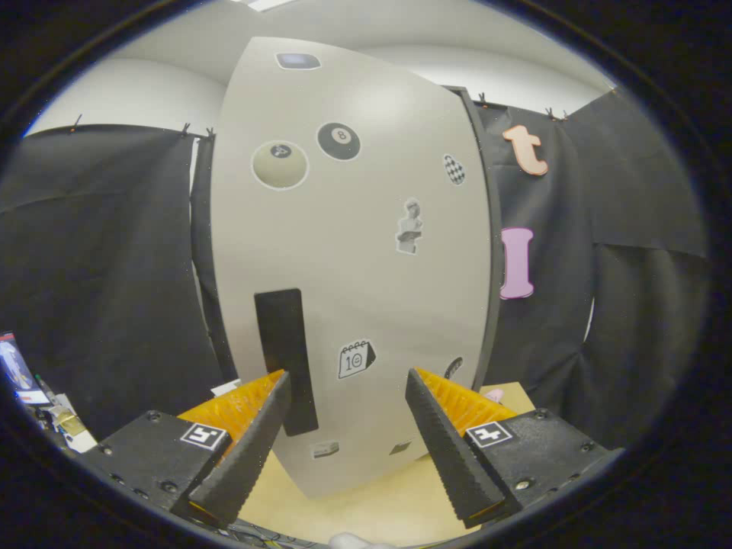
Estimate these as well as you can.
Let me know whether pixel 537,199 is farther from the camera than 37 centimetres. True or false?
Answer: true
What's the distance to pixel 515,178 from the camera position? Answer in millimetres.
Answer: approx. 836 millimetres
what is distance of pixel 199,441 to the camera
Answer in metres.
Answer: approx. 0.054 metres
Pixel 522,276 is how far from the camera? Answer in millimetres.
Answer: approx. 907 millimetres
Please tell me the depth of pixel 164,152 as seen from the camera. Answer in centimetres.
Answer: approx. 71.4 centimetres
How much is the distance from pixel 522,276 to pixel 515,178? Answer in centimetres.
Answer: approx. 47.1 centimetres
